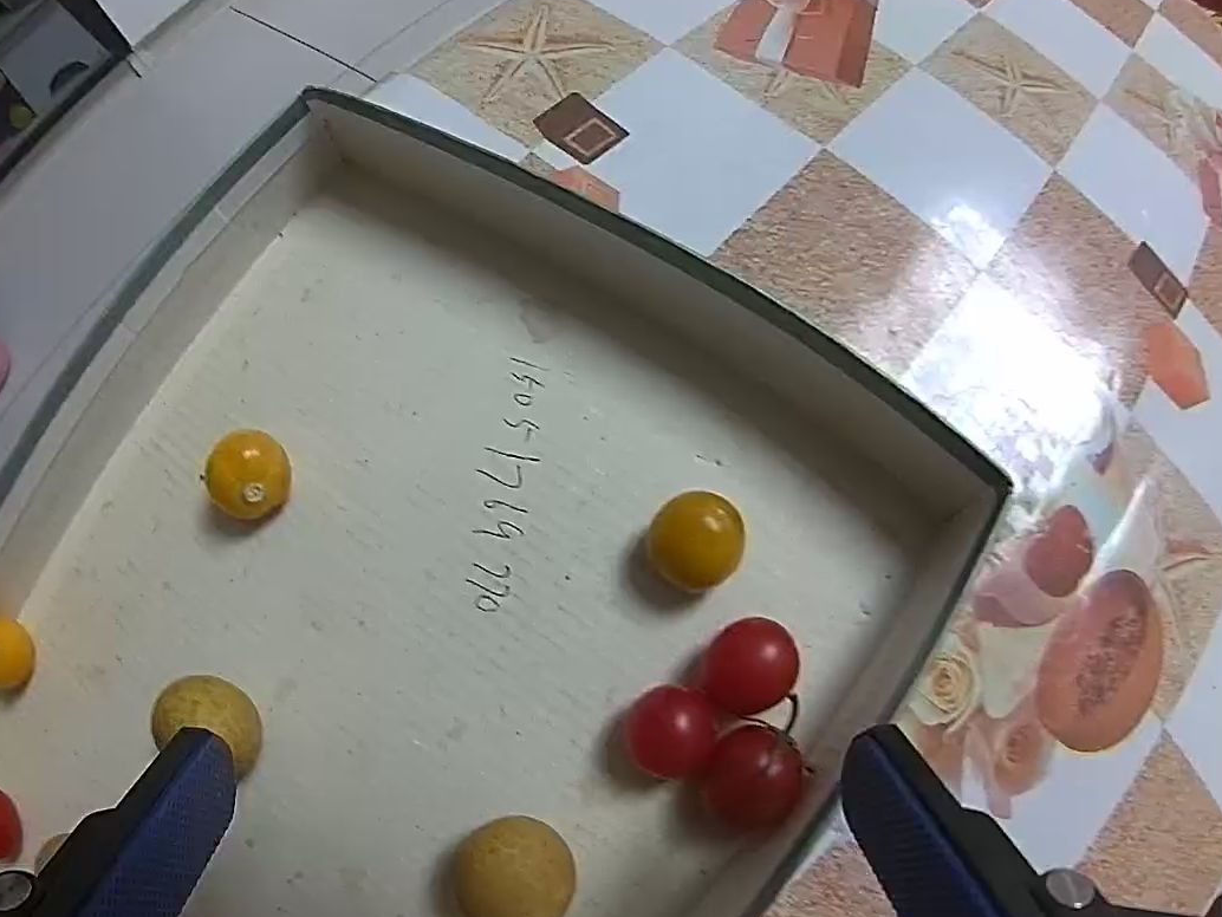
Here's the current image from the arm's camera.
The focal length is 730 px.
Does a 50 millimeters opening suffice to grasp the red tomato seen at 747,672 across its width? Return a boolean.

true

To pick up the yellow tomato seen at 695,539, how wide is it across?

22 millimeters

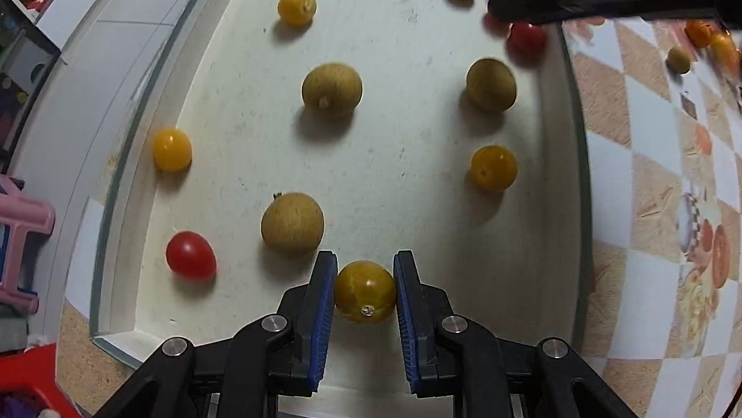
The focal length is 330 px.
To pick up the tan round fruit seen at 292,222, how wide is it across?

25 millimeters

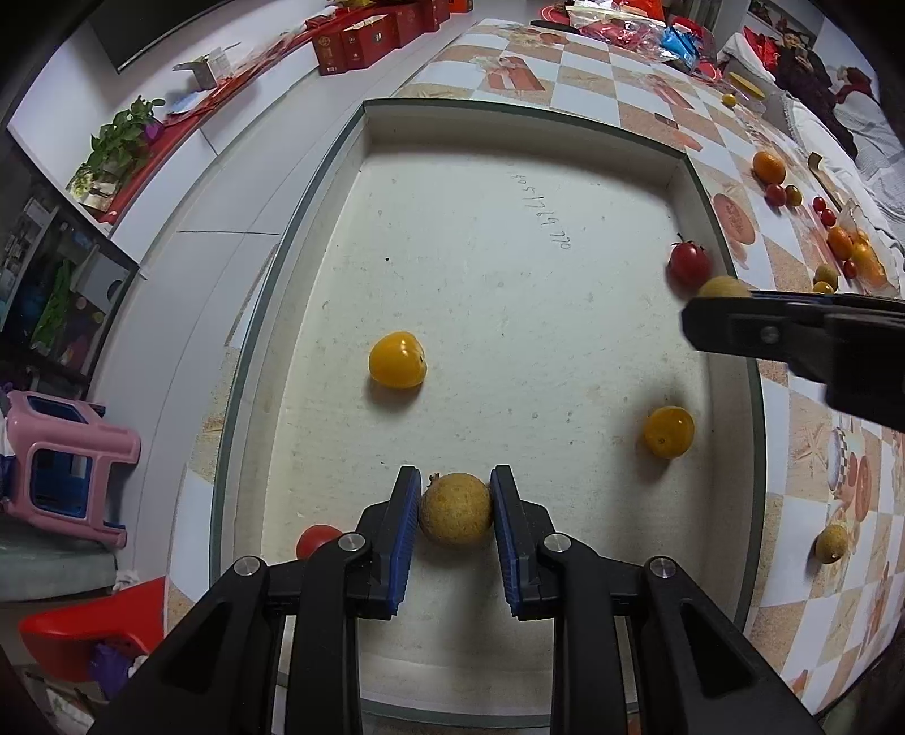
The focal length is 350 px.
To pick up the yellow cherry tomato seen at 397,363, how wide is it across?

21 millimeters

